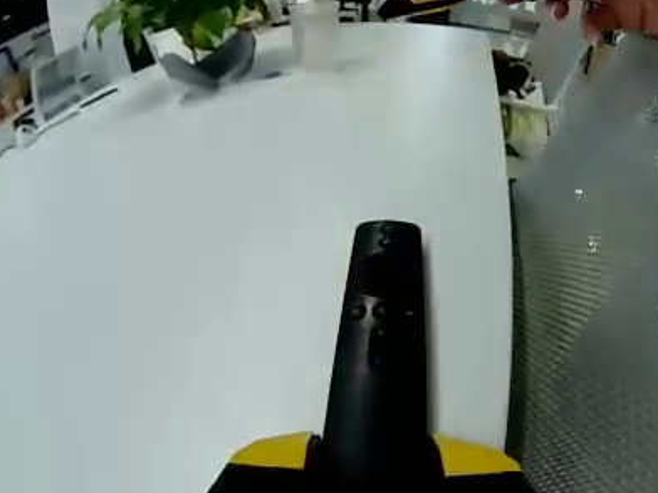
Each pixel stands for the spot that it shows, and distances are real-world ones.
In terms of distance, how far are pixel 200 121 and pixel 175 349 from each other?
339 mm

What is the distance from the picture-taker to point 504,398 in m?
0.124

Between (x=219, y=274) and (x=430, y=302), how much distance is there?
12.0 cm

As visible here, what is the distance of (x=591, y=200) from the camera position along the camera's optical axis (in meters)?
0.155

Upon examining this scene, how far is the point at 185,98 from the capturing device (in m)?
0.528

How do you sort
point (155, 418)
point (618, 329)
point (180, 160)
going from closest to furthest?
point (618, 329) → point (155, 418) → point (180, 160)

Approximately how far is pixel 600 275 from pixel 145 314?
24.3cm

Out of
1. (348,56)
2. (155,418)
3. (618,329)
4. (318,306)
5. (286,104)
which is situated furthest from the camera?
(348,56)

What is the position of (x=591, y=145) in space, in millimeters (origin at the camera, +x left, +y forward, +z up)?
(-155, 164, 64)

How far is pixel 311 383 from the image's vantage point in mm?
145

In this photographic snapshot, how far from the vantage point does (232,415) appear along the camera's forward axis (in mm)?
136

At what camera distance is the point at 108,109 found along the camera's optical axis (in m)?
0.598

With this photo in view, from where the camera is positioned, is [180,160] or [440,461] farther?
[180,160]

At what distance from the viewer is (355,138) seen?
32.5 cm

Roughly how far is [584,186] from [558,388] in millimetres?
115

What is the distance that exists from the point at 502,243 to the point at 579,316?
7.0 centimetres

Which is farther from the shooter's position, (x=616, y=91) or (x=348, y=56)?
(x=348, y=56)

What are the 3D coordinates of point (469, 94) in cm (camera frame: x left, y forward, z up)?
(-18.5, 42.7, 21.1)

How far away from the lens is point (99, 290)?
20.2 centimetres

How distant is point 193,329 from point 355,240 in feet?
0.316

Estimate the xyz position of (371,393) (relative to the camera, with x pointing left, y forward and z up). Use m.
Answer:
(-0.014, 0.113, -0.050)

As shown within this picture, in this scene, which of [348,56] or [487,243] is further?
[348,56]

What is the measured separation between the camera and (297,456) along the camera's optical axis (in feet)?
0.288
